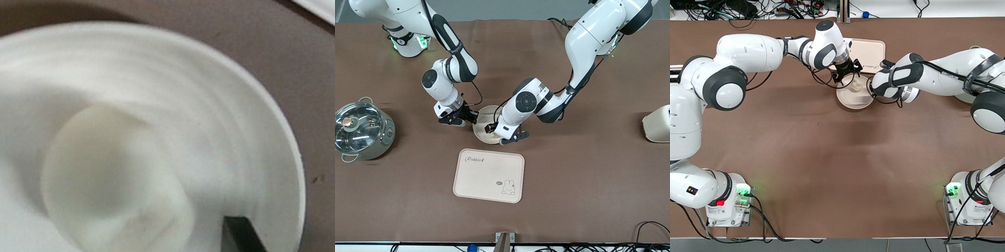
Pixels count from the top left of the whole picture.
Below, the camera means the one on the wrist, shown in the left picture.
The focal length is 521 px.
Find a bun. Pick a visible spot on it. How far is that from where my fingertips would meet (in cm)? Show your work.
Where the fingertips would meet: pixel (70, 247), depth ≈ 16.4 cm
Bun: pixel (113, 184), depth ≈ 18.8 cm
Forward = object depth - fingertip depth = 18.8 - 16.4 = 2.4 cm
Right of the fingertips ≈ 1.4 cm
Down from the fingertips ≈ -1.4 cm
Straight-line distance = sqrt(forward^2 + right^2 + down^2) = sqrt(2.4^2 + 1.4^2 + (-1.4)^2) = 3.1 cm
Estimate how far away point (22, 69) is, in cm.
18.4
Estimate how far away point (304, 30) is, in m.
0.222
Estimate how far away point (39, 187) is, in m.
0.206
